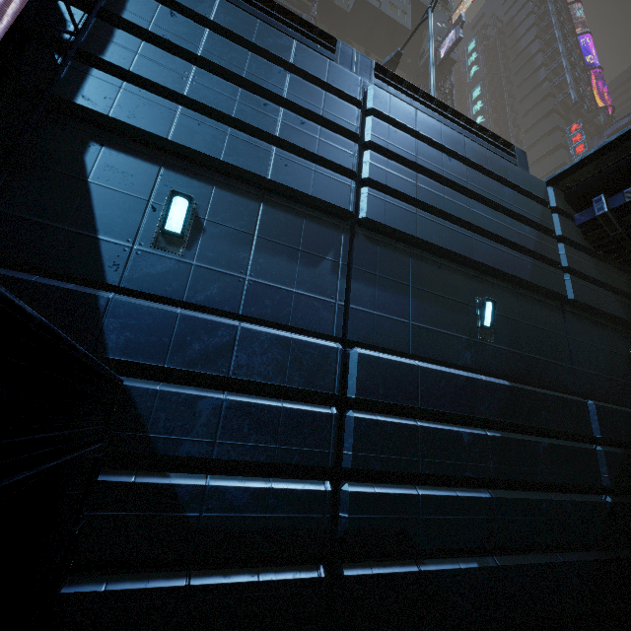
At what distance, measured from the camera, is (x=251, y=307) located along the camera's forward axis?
15.0 ft

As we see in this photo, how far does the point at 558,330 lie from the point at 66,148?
393 inches

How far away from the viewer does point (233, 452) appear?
12.3 feet

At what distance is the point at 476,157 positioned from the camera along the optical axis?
7.78 metres

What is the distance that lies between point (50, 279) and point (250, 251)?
7.97 feet

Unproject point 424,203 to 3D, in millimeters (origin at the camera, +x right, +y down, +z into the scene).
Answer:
(2246, -2307, 6504)

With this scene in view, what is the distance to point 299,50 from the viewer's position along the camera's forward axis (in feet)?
20.4

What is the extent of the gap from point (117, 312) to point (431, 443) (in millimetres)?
4749

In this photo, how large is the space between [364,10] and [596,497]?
131 feet

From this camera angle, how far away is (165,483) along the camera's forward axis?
3.40 meters

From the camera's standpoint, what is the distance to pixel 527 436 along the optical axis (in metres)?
5.90

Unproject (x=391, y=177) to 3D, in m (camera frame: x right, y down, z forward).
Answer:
(1.52, -2.74, 6.29)

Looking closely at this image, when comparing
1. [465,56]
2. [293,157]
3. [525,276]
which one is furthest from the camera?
[465,56]

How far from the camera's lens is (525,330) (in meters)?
7.00

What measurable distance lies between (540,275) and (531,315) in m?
1.02

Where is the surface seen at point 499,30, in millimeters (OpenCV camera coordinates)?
(29742, -46167, 51031)

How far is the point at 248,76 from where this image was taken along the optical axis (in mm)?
5512

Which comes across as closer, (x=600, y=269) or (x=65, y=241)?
(x=65, y=241)

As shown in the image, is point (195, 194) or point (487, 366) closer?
point (195, 194)

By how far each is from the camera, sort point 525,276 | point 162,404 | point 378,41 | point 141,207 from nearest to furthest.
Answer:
1. point 162,404
2. point 141,207
3. point 525,276
4. point 378,41

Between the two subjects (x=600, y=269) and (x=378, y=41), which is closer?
(x=600, y=269)

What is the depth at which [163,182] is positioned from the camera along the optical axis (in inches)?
179

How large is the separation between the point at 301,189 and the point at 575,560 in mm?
7892
